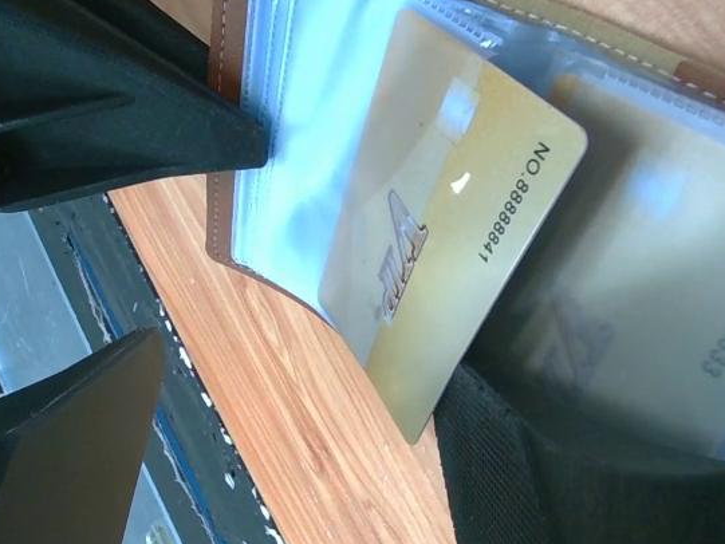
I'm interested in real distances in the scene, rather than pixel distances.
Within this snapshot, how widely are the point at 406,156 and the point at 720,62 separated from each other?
5.5 centimetres

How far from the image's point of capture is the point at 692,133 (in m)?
0.09

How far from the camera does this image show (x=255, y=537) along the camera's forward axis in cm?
27.2

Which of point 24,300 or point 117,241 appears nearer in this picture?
point 117,241

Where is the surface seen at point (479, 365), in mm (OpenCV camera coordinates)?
(23, 19, 119)

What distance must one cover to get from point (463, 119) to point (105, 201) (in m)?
0.24

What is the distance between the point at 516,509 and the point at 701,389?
37mm

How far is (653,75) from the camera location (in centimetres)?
9.6

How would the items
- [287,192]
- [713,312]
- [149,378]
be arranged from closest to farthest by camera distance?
[713,312] < [149,378] < [287,192]

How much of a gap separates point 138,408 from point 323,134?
77 mm

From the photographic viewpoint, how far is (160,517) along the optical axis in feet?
1.18

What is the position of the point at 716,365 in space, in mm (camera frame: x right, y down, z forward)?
(54, 14, 93)

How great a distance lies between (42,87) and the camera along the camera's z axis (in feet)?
0.43

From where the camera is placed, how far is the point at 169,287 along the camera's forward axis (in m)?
0.27

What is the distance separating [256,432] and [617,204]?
18.8 cm

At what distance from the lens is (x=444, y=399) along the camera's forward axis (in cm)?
12.6

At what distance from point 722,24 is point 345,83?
0.07 meters

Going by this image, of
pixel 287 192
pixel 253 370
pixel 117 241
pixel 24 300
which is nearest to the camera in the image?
pixel 287 192

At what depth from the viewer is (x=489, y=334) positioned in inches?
4.67

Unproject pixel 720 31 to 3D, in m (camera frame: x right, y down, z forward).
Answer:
(0.058, -0.039, 0.098)

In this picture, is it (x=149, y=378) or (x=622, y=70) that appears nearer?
(x=622, y=70)

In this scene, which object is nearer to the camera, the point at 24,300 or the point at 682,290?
the point at 682,290

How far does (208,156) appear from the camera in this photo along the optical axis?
0.15 metres
